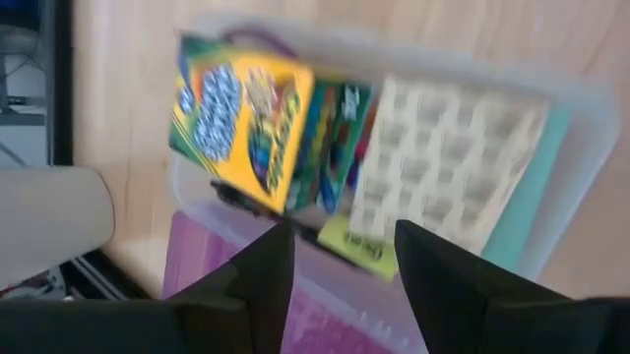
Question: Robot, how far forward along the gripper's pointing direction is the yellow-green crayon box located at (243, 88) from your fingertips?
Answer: 7.4 cm more.

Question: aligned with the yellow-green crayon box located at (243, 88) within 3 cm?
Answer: no

